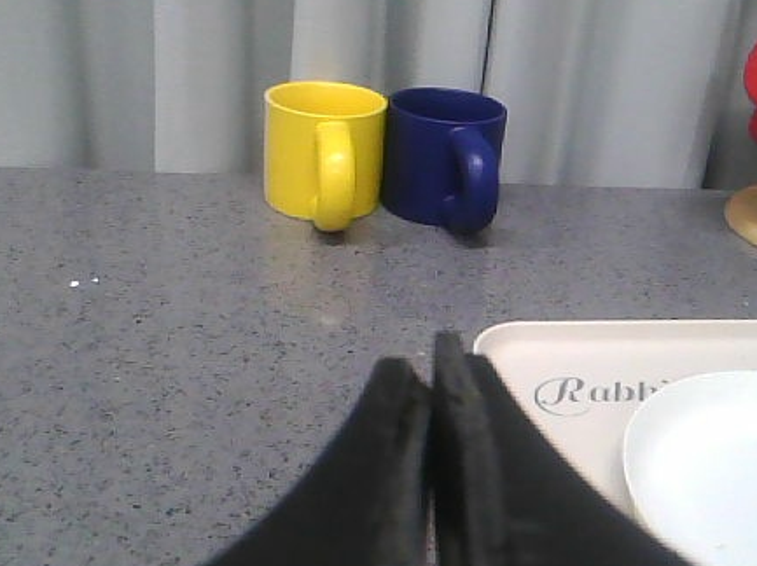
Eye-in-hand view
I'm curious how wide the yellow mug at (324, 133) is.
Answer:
8.3 cm.
